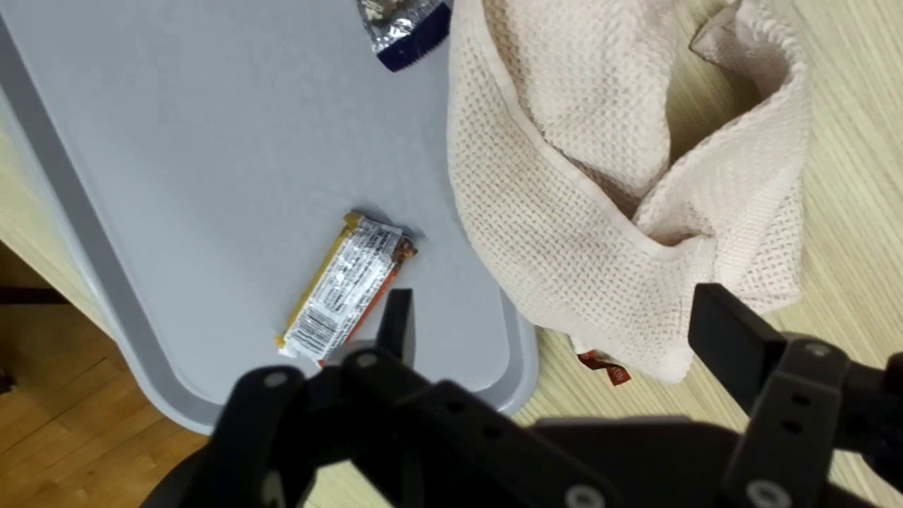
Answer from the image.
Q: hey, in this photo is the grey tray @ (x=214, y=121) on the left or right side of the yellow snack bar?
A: Left.
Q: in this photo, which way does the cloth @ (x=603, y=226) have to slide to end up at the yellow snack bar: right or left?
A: Left.
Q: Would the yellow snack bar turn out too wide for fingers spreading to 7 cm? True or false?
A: False.
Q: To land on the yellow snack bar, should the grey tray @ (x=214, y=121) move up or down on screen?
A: Down.
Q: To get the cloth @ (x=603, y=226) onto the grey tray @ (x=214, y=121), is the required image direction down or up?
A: Up.
